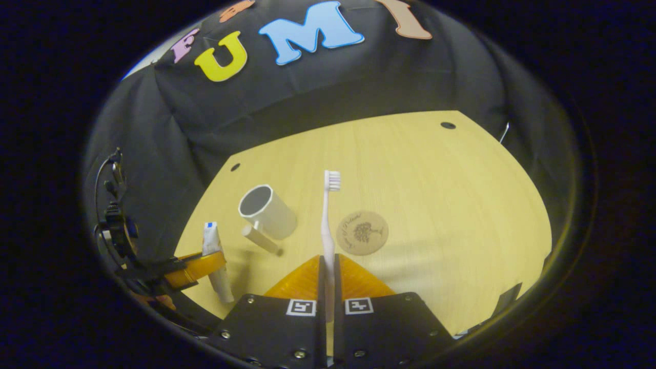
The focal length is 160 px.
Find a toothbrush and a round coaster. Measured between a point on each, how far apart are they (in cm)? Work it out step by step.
Toothbrush: at (331, 176), depth ≈ 17.6 cm
Round coaster: at (363, 231), depth ≈ 29.1 cm
Difference in the image plane ≈ 12.1 cm
Depth difference = 29.1 - 17.6 = 11.5 cm
Distance = √(difference in the image plane² + depth difference²) = √(12.1² + 11.5²) = 16.7 cm
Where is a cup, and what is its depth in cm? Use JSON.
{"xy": [265, 210], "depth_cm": 25.0}
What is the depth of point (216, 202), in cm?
54.9
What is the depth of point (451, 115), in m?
0.481
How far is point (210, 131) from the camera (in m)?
0.747
